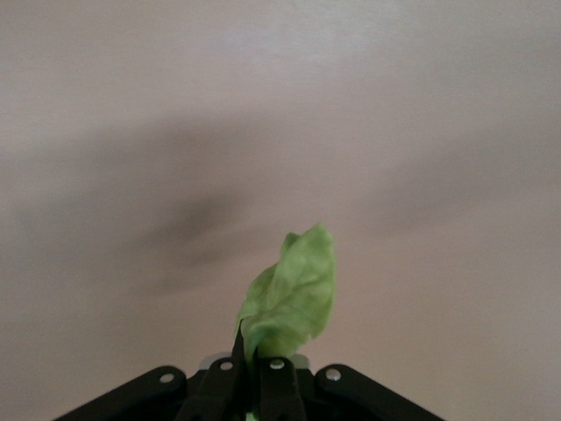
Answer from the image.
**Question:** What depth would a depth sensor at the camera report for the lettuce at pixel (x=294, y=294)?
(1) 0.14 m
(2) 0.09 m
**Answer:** (1) 0.14 m

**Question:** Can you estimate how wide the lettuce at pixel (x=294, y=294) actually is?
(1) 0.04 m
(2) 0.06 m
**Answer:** (1) 0.04 m

